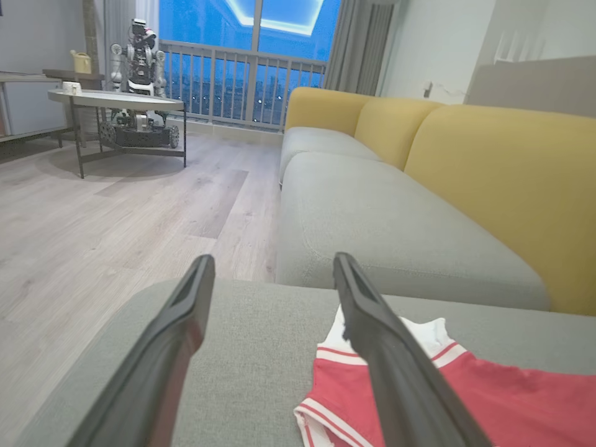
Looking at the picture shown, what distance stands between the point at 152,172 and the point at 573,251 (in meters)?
2.01

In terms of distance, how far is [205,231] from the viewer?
131.2 cm

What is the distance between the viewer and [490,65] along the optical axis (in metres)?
1.55

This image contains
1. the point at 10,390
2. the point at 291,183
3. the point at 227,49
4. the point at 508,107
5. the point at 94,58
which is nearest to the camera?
the point at 10,390

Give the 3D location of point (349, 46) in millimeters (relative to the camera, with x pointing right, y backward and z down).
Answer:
(529, -3100, -1813)

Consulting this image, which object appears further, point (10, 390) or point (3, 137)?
point (3, 137)

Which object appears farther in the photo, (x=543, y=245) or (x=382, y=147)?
(x=382, y=147)

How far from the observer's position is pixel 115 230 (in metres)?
1.20

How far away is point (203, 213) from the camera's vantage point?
147.3cm

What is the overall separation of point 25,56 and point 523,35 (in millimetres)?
3178

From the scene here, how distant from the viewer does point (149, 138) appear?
2.33 m

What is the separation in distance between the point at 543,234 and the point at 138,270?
1169 mm

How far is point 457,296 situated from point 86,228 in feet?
4.32

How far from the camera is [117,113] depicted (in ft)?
7.33

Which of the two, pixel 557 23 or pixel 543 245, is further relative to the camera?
pixel 557 23

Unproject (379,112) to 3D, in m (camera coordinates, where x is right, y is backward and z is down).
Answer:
(0.542, -2.064, -0.747)

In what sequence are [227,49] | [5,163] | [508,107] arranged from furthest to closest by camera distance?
1. [227,49]
2. [5,163]
3. [508,107]

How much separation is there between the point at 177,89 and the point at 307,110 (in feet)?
5.49

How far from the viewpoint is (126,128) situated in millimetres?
2252

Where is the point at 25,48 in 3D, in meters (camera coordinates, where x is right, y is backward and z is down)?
(-1.989, -1.935, -1.281)

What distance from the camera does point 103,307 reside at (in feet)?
2.75

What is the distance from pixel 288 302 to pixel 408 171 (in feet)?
4.32

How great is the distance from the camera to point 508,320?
447 mm
